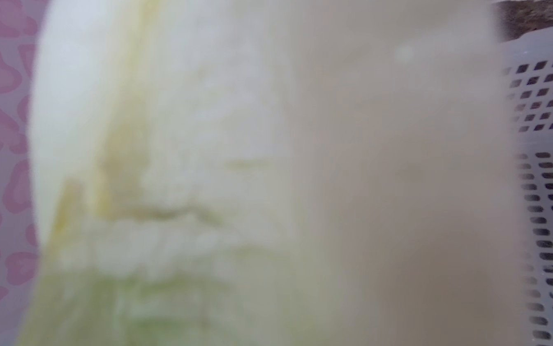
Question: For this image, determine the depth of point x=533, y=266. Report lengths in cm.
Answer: 26.4 cm

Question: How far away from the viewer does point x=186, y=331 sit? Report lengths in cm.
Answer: 11.1 cm

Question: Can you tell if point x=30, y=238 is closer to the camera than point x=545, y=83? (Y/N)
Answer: N

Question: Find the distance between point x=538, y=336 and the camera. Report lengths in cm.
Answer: 25.1 cm

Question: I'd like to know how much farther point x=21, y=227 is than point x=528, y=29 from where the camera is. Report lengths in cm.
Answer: 10.9 cm

